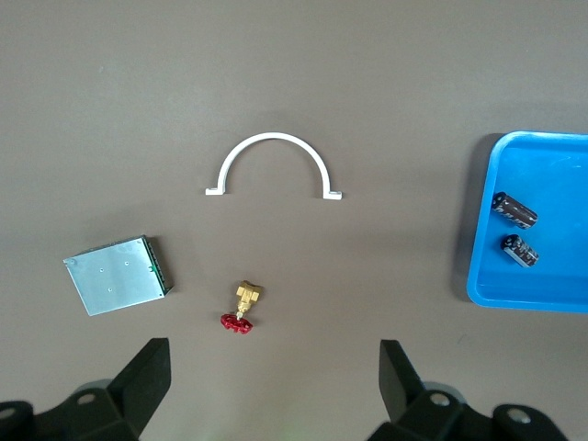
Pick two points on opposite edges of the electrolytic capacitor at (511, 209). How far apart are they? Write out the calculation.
Real size ~ 6.6 cm
Opposite edges: (494, 198), (534, 224)
Size in the image = sqrt((534 - 494)**2 + (224 - 198)**2) = 48 px
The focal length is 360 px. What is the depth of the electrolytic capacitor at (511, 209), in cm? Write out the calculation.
Distance = focal length * real size / size in the image = 360 * 6.6 / 48 = 49.5 cm
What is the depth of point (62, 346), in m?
0.61
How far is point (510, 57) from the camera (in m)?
0.49
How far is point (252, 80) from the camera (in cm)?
50.4
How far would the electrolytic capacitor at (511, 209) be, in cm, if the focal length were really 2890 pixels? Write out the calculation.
Distance = focal length * real size / size in the image = 2890 * 6.6 / 48 = 397.4 cm
